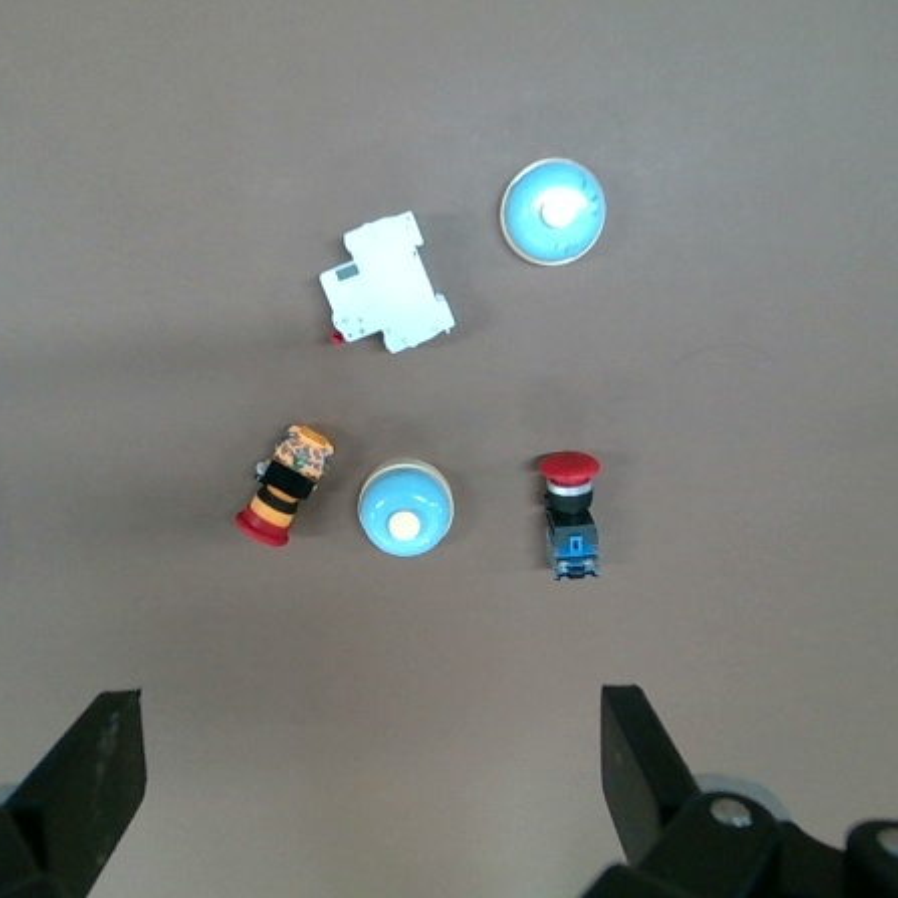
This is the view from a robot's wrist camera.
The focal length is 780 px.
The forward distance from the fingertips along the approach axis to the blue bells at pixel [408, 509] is 329mm.
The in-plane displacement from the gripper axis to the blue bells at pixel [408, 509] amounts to 5mm right and 36mm down.
